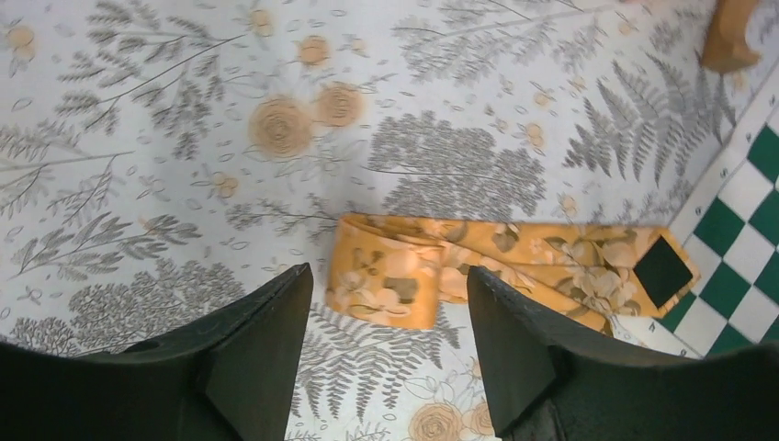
1. Determine whether the checkered board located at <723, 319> is positioned to the right of the gripper in the frame.
yes
2. Please report the distance between the fingertips and the floral cloth located at <404, 257>. In inches, please. Round it.
3 in
